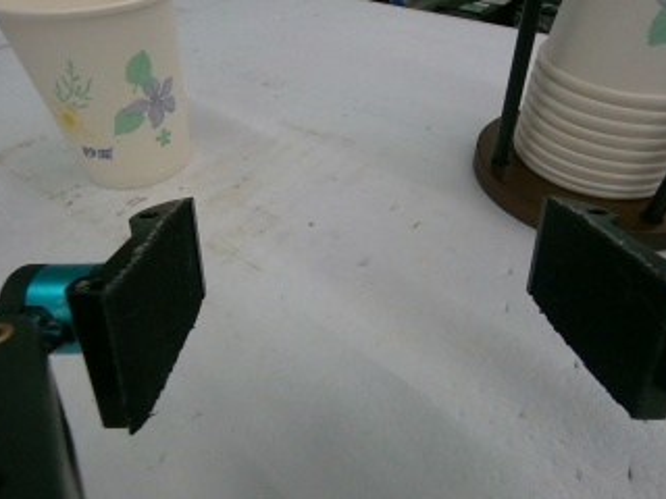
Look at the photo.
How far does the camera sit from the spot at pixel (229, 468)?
4.8 in
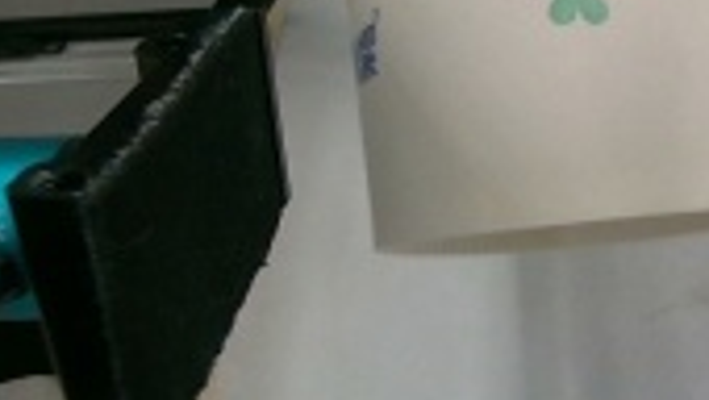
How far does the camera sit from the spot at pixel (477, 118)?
3.6 in
